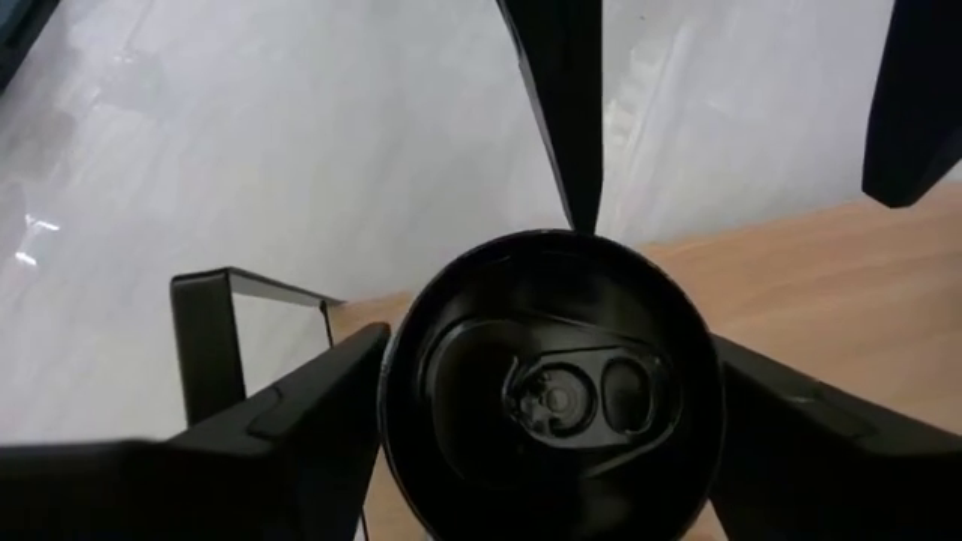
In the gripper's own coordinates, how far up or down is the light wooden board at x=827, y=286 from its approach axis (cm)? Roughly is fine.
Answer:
Shift 4 cm down.
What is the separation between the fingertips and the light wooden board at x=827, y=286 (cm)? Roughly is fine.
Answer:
Close to 22 cm.
